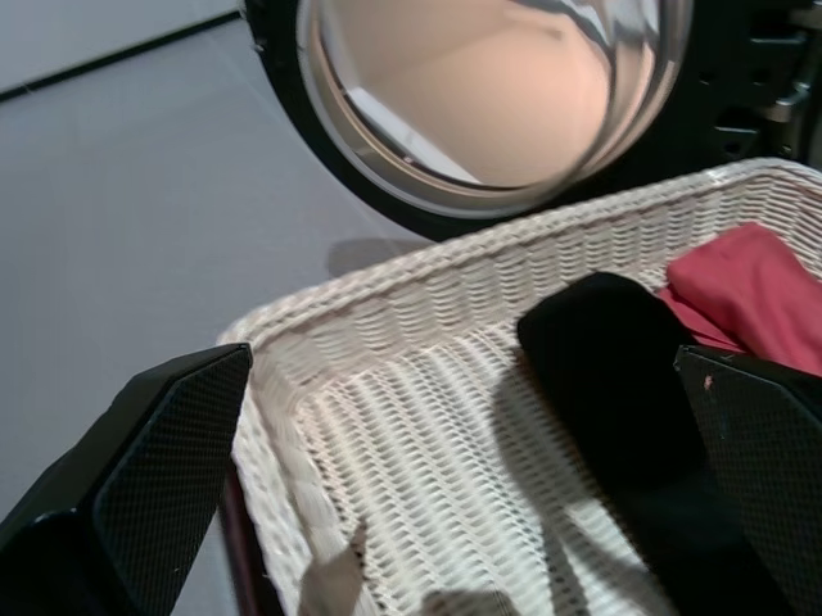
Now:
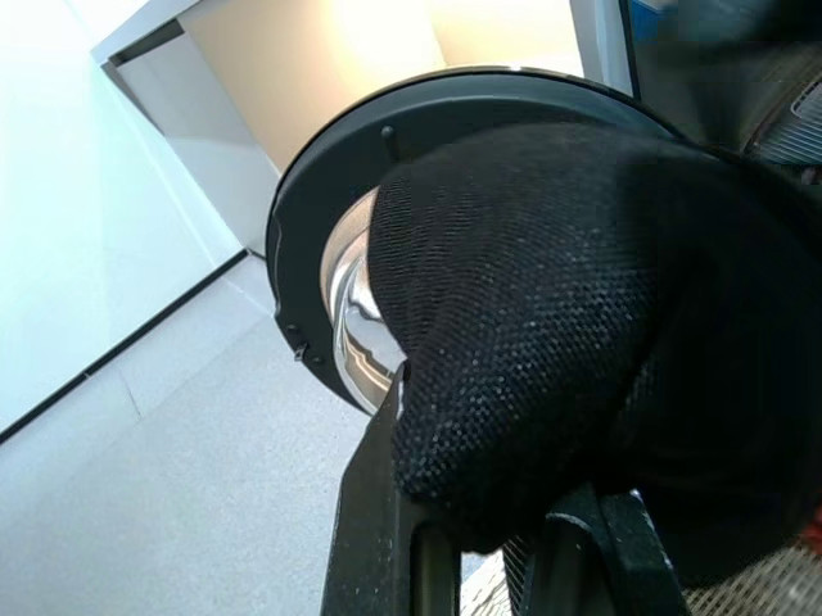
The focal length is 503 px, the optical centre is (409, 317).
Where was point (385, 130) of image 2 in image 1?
out of view
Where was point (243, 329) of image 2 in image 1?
[215, 91]
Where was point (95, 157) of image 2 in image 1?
out of view
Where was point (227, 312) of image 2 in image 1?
[203, 71]
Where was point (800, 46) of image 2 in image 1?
out of view
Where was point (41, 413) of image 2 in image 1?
out of view
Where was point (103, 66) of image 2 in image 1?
out of view
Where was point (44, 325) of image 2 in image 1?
out of view
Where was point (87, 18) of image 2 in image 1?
out of view
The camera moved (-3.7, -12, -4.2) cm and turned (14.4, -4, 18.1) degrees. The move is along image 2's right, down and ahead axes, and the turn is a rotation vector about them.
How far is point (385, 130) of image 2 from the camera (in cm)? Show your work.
In image 1: out of view, so can't triangulate
Estimated depth ≈ 35.7 cm
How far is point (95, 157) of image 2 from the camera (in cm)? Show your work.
In image 1: out of view, so can't triangulate
Estimated depth ≈ 145.8 cm
